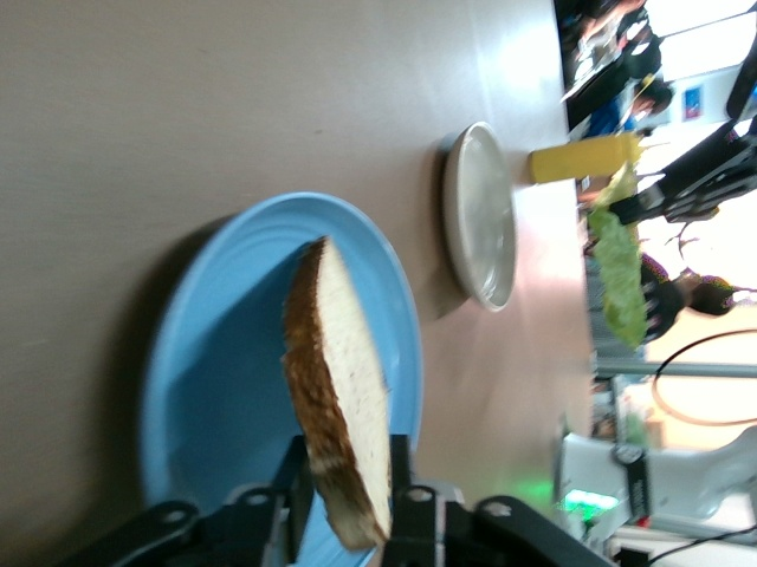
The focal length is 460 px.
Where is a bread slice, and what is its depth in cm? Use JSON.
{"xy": [332, 365], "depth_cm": 15.4}
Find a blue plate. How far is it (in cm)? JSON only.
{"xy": [219, 424], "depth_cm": 19.8}
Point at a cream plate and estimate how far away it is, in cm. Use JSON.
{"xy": [479, 215], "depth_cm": 52.6}
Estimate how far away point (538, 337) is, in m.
0.806
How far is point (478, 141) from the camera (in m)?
0.505
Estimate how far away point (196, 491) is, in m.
0.185
